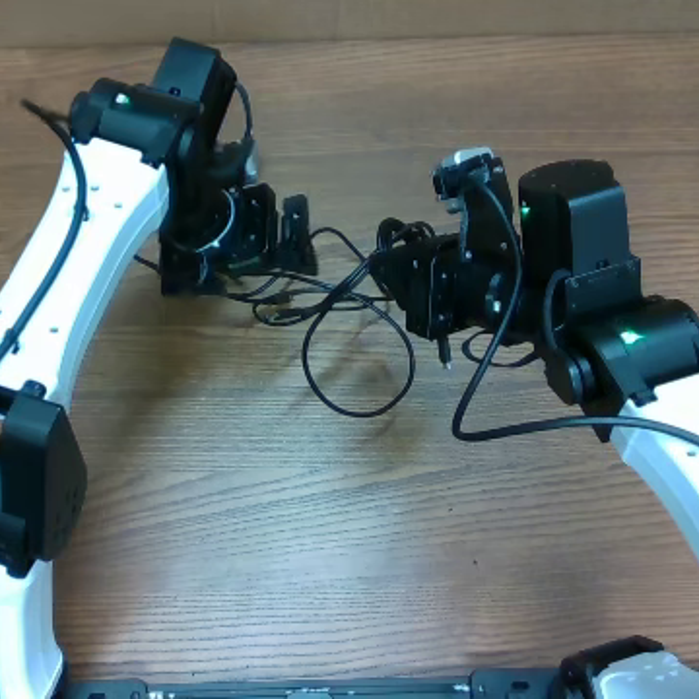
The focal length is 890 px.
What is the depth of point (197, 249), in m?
0.70
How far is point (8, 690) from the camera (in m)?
0.64
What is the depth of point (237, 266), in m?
0.72
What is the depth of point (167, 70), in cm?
64.3
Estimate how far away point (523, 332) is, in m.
0.61
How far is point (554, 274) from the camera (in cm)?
57.0
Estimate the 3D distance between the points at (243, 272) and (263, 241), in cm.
3.6
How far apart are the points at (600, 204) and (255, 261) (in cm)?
27.7
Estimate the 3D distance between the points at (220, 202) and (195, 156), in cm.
9.8
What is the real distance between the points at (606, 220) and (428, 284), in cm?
13.7
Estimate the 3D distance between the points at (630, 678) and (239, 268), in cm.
42.4
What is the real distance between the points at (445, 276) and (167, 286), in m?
0.25
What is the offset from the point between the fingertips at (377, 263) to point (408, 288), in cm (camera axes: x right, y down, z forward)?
2.1, 2.3, -2.7
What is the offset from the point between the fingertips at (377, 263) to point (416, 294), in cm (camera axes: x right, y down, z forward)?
2.7, 2.8, -3.1
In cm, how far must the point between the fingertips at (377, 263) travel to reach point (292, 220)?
8.1
